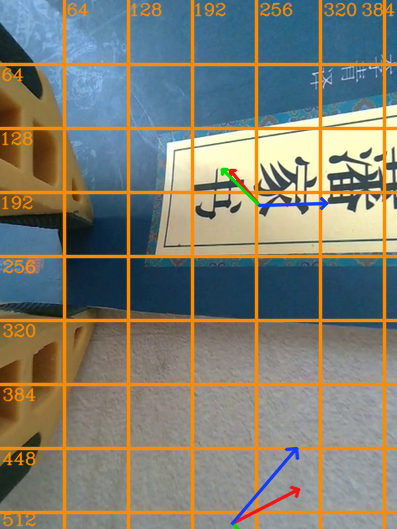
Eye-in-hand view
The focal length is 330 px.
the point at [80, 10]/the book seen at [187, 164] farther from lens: the point at [80, 10]
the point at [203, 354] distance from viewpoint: 7 centimeters
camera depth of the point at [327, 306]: 6 centimeters
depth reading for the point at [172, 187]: 8 centimeters
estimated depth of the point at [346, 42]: 7 centimeters
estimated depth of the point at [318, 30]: 8 centimeters
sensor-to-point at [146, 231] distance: 8 centimeters
